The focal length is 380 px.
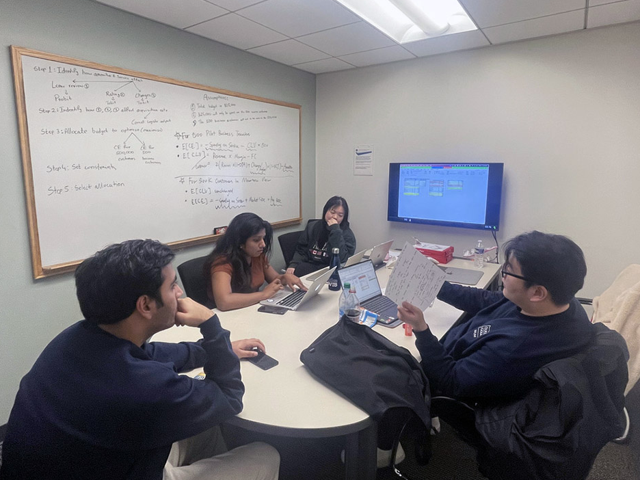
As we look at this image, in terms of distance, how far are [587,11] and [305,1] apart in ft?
5.89

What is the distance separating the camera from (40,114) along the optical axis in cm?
220

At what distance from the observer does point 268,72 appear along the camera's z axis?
12.0ft

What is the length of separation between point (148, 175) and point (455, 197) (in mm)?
2478

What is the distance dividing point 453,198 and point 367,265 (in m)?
1.64

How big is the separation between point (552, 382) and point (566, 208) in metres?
2.43

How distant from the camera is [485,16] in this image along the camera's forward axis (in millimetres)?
2532

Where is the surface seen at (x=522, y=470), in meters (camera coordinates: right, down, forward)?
(0.62, 0.70, 1.13)

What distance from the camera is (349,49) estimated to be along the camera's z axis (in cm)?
327

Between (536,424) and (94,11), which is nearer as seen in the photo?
(536,424)

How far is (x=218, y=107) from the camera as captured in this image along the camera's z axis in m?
3.20

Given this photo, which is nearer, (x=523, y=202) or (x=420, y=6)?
(x=420, y=6)

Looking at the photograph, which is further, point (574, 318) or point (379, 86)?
point (379, 86)

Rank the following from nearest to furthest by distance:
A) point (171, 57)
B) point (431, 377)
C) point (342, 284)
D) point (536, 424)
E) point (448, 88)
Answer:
point (536, 424) → point (431, 377) → point (342, 284) → point (171, 57) → point (448, 88)

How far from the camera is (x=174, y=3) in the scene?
2.42 m

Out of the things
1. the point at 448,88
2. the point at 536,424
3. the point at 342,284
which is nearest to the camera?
the point at 536,424

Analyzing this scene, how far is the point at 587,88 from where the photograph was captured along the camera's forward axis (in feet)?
9.25

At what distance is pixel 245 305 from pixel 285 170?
222 centimetres

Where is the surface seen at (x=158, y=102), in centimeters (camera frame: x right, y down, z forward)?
(-115, -97, 277)

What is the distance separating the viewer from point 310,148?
4251 millimetres

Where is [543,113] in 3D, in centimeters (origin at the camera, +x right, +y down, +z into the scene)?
(178, -100, 300)

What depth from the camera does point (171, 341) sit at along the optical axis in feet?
5.21

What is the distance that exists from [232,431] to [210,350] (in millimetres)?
763
